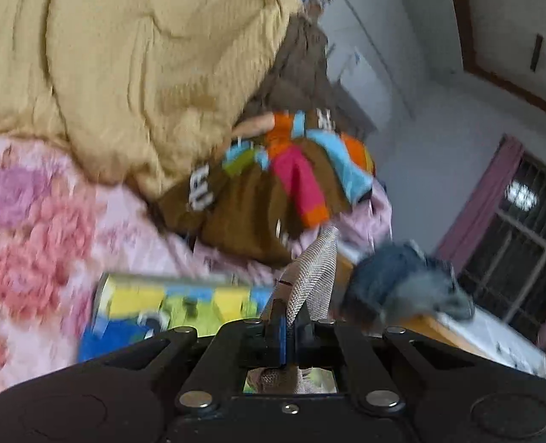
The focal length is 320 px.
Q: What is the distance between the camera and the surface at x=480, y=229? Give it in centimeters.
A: 240.7 centimeters
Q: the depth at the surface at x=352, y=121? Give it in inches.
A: 84.2 inches
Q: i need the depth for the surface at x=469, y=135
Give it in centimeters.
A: 255.5 centimeters
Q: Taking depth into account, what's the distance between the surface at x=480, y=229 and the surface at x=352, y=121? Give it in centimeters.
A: 152.8 centimeters
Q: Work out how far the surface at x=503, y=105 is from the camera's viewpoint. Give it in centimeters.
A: 229.4 centimeters
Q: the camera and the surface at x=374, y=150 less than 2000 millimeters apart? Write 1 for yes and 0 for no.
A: 0
